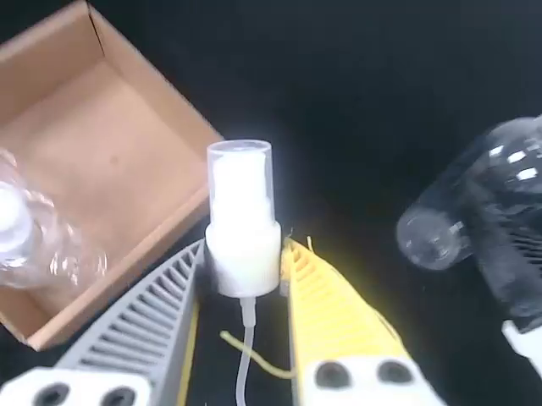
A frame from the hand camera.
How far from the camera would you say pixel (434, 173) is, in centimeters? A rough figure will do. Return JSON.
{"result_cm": 33}
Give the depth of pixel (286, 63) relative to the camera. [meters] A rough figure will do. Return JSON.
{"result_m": 0.35}
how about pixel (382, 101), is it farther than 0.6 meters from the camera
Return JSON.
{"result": false}
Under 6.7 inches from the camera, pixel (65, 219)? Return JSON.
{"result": false}
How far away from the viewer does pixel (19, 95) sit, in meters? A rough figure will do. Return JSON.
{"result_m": 0.31}
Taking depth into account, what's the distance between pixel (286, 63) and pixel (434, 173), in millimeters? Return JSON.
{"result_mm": 164}
